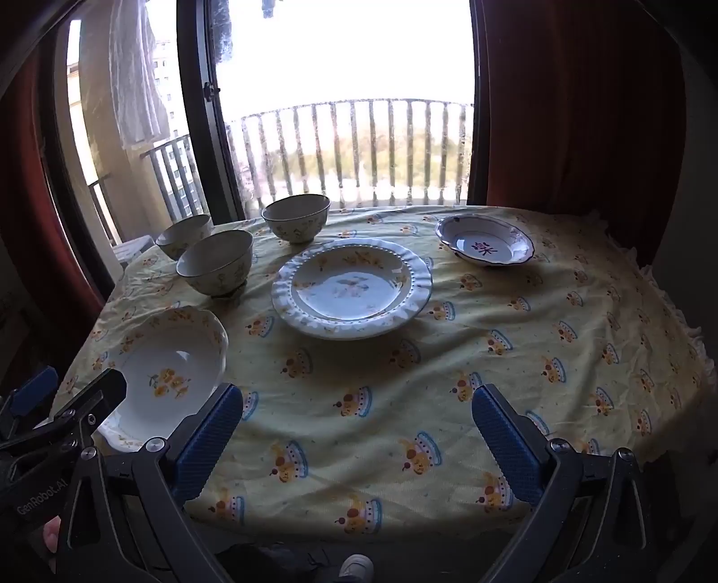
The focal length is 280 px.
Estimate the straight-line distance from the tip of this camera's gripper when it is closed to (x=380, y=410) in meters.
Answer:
0.133

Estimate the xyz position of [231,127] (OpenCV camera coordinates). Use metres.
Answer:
(-0.360, -0.519, 0.613)

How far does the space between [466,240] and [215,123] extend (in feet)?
2.325

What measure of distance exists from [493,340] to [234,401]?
291mm

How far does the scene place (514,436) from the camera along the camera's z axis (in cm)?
6.9

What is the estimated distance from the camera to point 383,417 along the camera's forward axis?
0.241m

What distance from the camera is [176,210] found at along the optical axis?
2102mm

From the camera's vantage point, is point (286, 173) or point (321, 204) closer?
point (321, 204)

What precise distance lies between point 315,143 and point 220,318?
1.936 feet

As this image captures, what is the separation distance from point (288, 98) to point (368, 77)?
0.730ft

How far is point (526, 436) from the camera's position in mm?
66

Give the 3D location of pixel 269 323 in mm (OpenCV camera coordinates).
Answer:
(-113, 20, 344)

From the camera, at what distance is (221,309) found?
0.367 metres

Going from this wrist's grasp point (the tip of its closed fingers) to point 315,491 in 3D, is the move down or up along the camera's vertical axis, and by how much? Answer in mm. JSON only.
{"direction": "down", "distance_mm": 115}

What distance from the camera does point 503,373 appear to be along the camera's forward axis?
0.264 m

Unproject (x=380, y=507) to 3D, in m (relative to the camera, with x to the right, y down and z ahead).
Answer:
(0.019, 0.160, 0.179)

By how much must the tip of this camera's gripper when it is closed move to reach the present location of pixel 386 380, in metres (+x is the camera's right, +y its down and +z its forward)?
(0.029, 0.037, 0.142)

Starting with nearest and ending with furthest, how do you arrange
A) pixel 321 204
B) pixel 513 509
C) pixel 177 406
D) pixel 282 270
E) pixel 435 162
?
pixel 513 509, pixel 177 406, pixel 282 270, pixel 321 204, pixel 435 162

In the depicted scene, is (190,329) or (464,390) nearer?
(464,390)

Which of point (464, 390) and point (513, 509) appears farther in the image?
point (464, 390)

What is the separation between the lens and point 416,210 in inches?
22.56

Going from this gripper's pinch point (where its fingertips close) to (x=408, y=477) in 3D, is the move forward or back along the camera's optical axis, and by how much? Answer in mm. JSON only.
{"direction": "forward", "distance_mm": 68}

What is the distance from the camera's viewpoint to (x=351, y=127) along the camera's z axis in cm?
65.5

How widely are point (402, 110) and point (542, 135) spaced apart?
0.384 meters

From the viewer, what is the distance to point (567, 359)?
26.3 cm

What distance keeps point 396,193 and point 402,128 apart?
209 mm

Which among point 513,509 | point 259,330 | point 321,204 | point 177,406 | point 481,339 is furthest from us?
point 321,204
